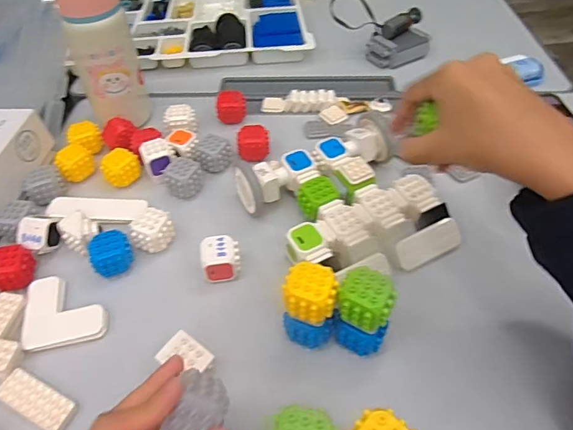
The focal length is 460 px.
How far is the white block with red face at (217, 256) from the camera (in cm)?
41.2
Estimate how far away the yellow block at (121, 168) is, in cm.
50.9
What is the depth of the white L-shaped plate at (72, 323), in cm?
39.6
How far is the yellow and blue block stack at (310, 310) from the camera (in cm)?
35.0
